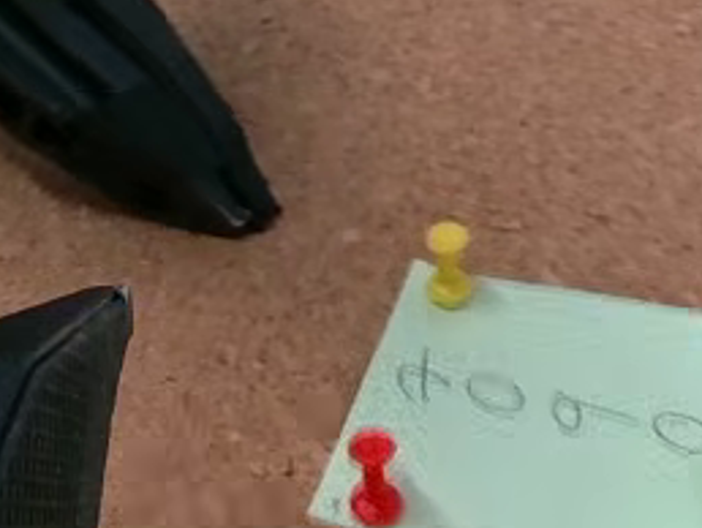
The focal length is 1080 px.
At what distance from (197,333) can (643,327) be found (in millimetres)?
71

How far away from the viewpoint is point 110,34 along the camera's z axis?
0.619ft

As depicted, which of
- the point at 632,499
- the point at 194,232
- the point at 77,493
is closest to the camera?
the point at 77,493

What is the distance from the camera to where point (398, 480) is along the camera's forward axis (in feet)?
0.503

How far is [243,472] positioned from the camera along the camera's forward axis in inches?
6.23

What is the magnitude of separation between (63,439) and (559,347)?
0.099 meters

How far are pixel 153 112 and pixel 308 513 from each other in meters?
0.074

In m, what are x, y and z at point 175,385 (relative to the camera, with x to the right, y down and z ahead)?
(-0.028, 0.019, 0.169)

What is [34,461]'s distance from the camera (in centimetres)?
7.4

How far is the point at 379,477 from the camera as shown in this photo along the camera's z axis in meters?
0.147

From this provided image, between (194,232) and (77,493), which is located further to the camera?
(194,232)

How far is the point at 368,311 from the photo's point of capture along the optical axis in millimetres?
176

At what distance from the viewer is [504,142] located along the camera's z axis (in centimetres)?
20.1

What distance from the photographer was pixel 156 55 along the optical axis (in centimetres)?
18.7

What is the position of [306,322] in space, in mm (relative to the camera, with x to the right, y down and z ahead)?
(-7, 9, 176)

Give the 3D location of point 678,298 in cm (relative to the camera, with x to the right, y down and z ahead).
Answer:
(5.2, 0.5, 17.1)

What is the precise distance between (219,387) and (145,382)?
0.012m

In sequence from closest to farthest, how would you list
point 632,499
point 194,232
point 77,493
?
1. point 77,493
2. point 632,499
3. point 194,232

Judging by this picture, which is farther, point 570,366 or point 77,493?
point 570,366

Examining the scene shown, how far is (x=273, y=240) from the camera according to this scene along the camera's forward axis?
188mm

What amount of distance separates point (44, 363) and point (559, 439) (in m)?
0.093

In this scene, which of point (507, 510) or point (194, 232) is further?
point (194, 232)
